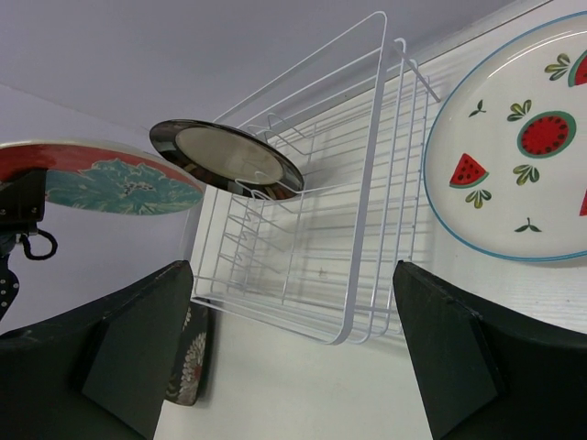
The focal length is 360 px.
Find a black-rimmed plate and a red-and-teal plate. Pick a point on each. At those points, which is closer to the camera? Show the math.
Black-rimmed plate: pixel (225, 158), depth ~ 51.8 cm
Red-and-teal plate: pixel (110, 179), depth ~ 39.5 cm
Compare the depths: 39.5 < 51.8
Closer to the camera: red-and-teal plate
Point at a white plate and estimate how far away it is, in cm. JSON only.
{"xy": [523, 156], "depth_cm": 30.2}
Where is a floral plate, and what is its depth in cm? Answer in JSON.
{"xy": [188, 367], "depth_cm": 63.2}
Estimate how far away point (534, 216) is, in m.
0.28
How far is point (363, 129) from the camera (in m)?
0.48
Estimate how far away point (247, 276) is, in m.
0.61
